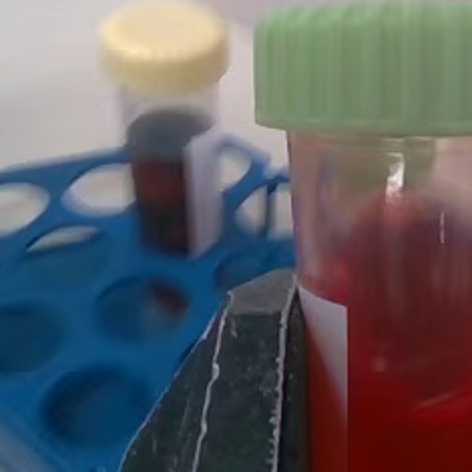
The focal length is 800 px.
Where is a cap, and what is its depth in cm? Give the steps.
Location: (464, 69)
Opposite edges: (415, 3), (415, 135)
Apparent span = 135 - 3 = 132 px
Physical span: about 1.2 cm
Depth = focal length * physical span / apparent span = 800 * 1.2 / 132 = 7.3 cm
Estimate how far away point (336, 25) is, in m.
0.07
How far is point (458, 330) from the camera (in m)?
0.08
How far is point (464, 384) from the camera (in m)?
0.08
